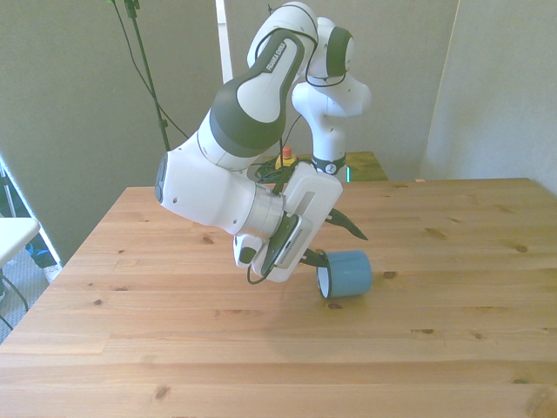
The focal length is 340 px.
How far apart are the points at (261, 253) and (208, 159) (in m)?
0.163
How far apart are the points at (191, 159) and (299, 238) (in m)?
0.205
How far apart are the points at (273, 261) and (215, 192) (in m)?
0.164
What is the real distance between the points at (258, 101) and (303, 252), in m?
0.256
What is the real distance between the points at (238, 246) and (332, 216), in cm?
15.7
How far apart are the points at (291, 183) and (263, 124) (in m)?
0.111
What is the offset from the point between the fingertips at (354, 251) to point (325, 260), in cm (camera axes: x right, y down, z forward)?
-5.3, 1.4, -1.7
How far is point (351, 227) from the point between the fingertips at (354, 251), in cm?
6.0
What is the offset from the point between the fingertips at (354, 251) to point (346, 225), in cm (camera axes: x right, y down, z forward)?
-2.2, -4.7, -4.3
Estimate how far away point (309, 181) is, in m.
0.492
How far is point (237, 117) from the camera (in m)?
0.413
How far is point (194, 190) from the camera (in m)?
0.442
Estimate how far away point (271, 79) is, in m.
0.467
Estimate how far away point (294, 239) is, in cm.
53.6
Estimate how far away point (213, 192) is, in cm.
45.0
